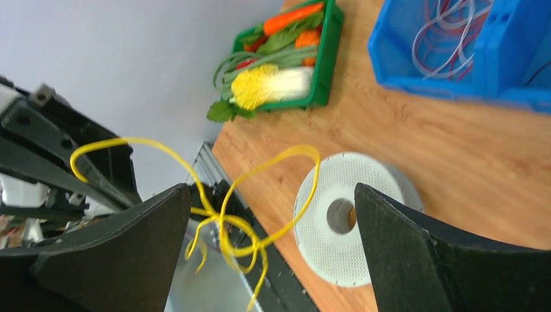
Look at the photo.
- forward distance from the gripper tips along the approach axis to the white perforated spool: 78 mm.
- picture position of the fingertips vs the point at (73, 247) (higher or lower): Higher.
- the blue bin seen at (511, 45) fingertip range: 328 mm.
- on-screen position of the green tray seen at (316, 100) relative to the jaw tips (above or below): Above.
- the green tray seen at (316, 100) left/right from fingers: Right by 92 mm.
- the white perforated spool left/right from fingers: Right by 96 mm.
